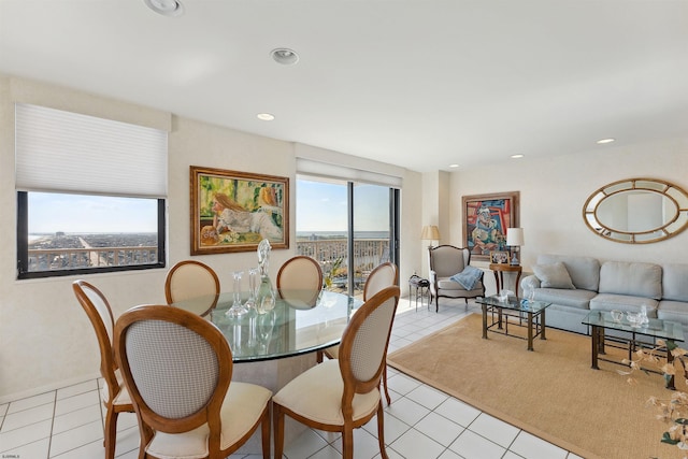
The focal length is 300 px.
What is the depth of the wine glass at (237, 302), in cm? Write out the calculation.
Endpoints: (233, 273), (239, 316)
Real size ≈ 33.3 cm
Size in pixels = √((239 - 233)² + (316 - 273)²) = 43 px
Depth = focal length × real size / size in pixels = 300 × 33.3 / 43 = 232.3 cm
